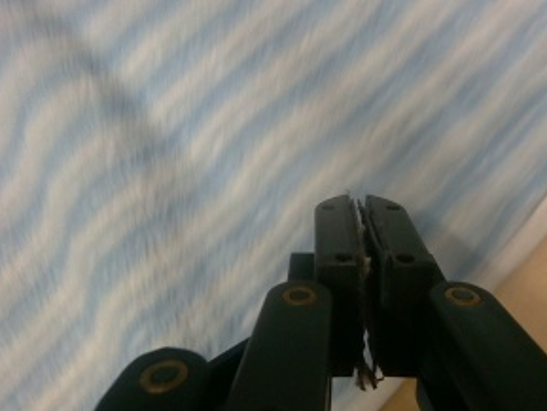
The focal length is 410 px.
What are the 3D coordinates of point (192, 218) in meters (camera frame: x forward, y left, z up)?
(0.135, 0.025, -0.004)

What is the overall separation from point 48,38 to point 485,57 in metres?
0.149

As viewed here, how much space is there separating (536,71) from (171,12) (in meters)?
0.124

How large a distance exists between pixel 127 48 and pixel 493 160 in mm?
127

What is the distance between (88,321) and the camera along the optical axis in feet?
0.442

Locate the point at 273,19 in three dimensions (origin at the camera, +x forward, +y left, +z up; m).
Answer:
(0.141, 0.000, 0.063)

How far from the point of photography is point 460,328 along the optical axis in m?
0.061

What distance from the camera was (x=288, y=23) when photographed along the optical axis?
0.141 metres

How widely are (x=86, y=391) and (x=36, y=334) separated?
2.4 cm

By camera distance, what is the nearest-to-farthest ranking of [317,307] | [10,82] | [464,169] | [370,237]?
[317,307] < [370,237] < [464,169] < [10,82]

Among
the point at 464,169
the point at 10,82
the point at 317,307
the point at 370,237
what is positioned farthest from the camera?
the point at 10,82

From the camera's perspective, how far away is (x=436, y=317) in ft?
0.217

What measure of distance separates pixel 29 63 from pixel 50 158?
0.115 feet

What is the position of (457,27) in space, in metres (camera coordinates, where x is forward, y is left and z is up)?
(0.132, -0.061, 0.059)

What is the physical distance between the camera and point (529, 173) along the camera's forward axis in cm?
12.2

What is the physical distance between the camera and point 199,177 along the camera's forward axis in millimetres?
137

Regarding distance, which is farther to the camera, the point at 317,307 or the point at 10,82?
the point at 10,82

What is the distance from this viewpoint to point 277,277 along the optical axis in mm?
128

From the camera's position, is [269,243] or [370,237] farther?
[269,243]

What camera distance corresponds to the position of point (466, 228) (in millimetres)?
122

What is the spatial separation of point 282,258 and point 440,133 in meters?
0.064

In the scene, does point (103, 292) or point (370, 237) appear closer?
point (370, 237)

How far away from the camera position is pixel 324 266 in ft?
0.255
